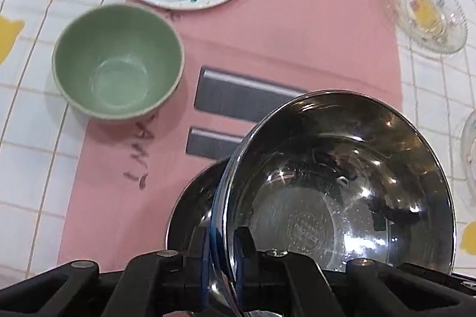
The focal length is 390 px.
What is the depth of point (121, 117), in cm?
26.4
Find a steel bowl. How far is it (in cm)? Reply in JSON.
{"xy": [336, 180], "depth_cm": 20.0}
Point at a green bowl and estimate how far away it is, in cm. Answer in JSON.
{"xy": [117, 62], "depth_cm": 32.1}
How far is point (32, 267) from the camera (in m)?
0.27
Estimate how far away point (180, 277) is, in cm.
10.1
